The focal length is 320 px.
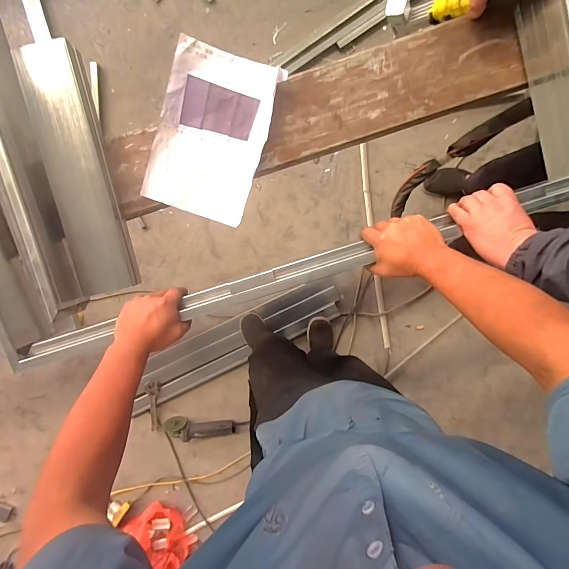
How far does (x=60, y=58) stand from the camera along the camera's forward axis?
1.812ft

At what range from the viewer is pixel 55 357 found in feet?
4.613

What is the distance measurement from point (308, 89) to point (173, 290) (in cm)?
44.9

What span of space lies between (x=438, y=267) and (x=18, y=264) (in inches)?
30.94

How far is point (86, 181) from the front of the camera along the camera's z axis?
1.904ft

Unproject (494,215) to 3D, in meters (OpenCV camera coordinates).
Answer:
(0.319, -0.106, 0.503)

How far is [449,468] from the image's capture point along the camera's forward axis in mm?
278

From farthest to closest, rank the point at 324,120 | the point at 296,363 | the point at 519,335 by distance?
the point at 296,363, the point at 324,120, the point at 519,335

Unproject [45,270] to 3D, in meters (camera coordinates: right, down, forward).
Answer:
(-0.420, -0.025, 0.551)

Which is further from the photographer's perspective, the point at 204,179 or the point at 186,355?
the point at 186,355

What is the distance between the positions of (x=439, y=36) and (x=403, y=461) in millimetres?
698

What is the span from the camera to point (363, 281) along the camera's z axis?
4.574 ft

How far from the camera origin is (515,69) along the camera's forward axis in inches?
24.24

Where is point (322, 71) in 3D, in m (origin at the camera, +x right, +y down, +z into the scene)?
(0.071, -0.398, 0.597)

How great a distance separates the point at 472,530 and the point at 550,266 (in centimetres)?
35.2

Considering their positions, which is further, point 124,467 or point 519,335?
point 124,467

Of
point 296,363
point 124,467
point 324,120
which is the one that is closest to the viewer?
point 324,120

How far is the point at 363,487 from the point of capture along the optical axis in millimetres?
278

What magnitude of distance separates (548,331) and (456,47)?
56.3 centimetres

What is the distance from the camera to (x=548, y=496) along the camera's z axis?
236 mm

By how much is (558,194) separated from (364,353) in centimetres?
100.8

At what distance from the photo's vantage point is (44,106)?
1.816 ft

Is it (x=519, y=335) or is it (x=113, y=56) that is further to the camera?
(x=113, y=56)
